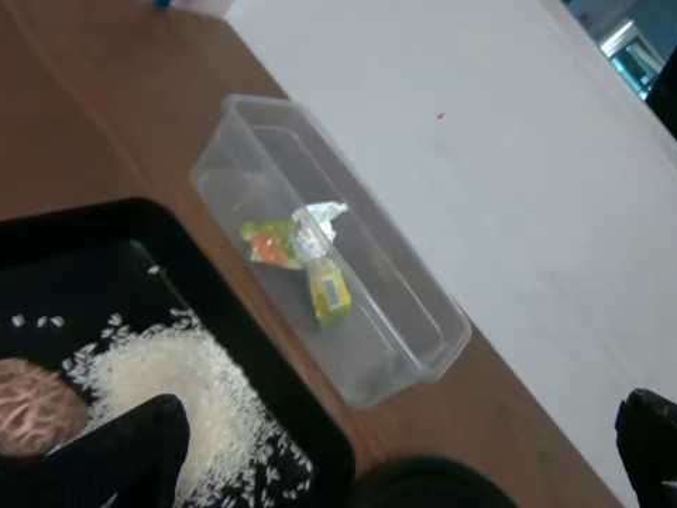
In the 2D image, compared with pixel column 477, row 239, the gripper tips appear lower.
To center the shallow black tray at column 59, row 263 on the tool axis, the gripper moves 24.0 centimetres left and 7.3 centimetres down.
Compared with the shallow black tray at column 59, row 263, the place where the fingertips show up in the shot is lower.
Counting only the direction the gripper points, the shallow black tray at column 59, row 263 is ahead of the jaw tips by 21.0 centimetres.
